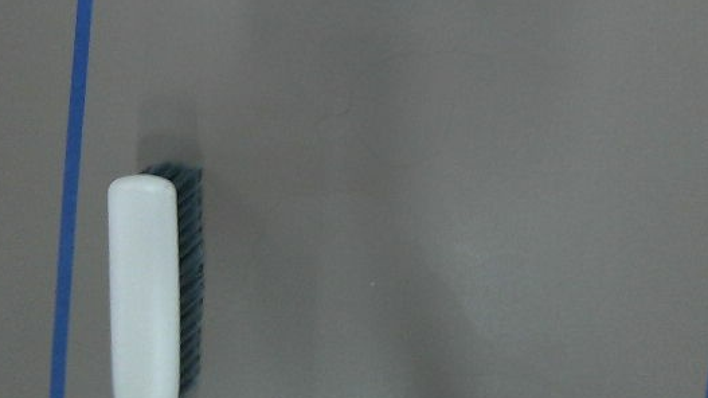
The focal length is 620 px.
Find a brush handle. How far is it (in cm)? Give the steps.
Position in the image: (141, 201)
Opposite edges: (110, 312), (177, 311)
Span in the image = sqrt((177 - 110)^2 + (312 - 311)^2) = 67 px
Actual span: about 3.8 cm
Depth = focal length * actual span / span in the image = 620 * 3.8 / 67 = 35.2 cm
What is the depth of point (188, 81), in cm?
38.8
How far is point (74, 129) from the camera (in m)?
0.397
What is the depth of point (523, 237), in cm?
37.1
